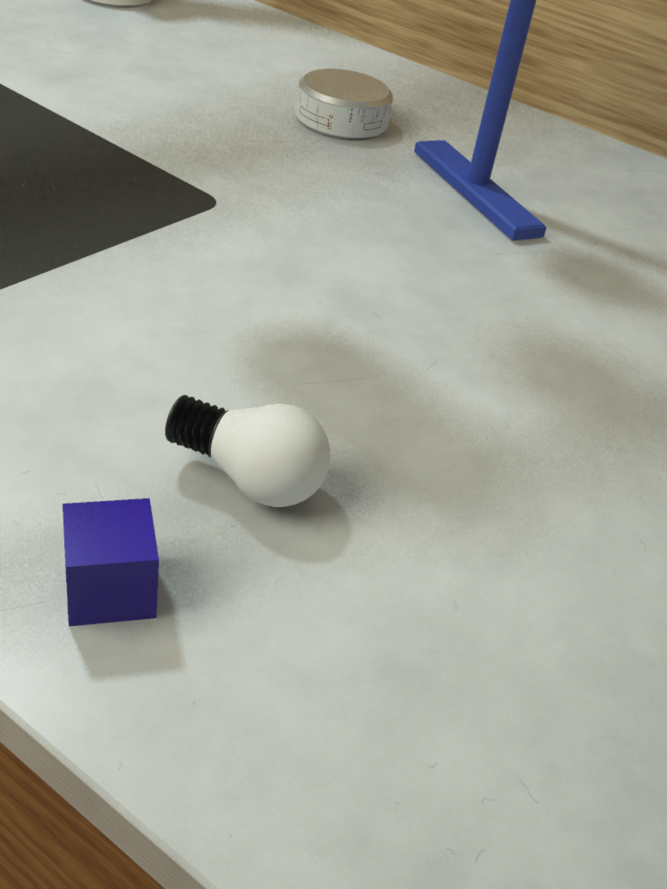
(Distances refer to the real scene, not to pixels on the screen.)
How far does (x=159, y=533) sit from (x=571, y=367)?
30.1 cm

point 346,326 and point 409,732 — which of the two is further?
point 346,326

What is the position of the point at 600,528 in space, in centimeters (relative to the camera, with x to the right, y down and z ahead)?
(14.0, 4.4, 51.3)

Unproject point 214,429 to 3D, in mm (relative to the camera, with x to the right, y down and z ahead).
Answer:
(-58, -7, 476)

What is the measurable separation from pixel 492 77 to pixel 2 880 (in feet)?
3.61

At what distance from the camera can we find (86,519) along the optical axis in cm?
41.4

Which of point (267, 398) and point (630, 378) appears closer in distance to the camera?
point (267, 398)

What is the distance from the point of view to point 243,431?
0.47 meters

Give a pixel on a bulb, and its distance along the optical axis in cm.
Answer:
(256,447), 45.8 cm

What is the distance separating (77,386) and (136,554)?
17.0 cm

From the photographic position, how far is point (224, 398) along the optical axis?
55.2cm

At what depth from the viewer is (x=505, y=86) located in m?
0.74

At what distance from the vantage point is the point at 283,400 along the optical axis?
558 mm

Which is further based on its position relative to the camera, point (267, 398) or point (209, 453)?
point (267, 398)

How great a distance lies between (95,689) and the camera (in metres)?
0.39

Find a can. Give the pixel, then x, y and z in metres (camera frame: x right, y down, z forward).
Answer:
(343, 104), at (0.009, -0.291, 0.837)

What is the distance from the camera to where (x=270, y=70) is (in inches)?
38.07

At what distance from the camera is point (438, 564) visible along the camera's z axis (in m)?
0.47

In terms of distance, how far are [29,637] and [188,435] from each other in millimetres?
126
